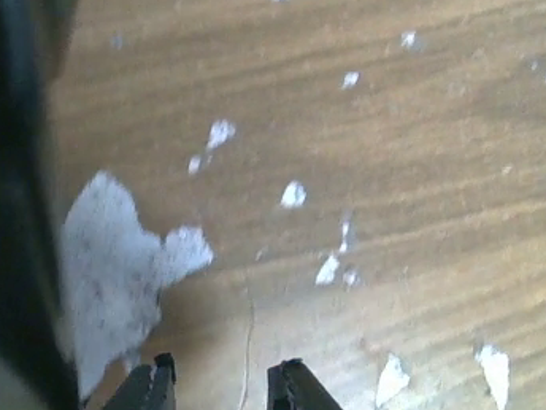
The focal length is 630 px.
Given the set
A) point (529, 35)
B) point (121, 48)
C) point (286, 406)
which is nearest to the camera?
point (286, 406)

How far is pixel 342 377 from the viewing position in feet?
0.40

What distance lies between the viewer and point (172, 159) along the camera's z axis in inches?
4.30

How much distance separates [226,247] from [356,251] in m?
0.03

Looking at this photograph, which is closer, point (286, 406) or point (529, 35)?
point (286, 406)

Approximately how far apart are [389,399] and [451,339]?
0.058 ft

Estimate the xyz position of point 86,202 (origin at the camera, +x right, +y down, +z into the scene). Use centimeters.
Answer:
(-3.2, 0.0, 10.5)

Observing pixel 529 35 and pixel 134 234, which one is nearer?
pixel 134 234

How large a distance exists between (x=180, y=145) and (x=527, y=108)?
0.07m

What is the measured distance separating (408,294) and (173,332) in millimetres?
47

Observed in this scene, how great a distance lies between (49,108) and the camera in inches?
3.91

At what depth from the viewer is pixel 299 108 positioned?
0.12 m

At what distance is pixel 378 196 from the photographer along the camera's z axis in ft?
0.41

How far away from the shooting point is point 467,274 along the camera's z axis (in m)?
0.13

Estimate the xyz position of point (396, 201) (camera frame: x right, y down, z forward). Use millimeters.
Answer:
(24, -1, 125)

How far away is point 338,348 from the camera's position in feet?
0.40

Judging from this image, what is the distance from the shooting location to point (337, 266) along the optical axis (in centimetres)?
12.1

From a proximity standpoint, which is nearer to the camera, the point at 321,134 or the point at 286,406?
the point at 286,406

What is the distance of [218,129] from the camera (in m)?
0.11

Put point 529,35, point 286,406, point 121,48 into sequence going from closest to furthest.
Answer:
point 286,406 → point 121,48 → point 529,35

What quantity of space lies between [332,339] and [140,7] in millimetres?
71

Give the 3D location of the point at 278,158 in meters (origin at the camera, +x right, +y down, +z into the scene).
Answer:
(0.001, -0.009, 0.116)
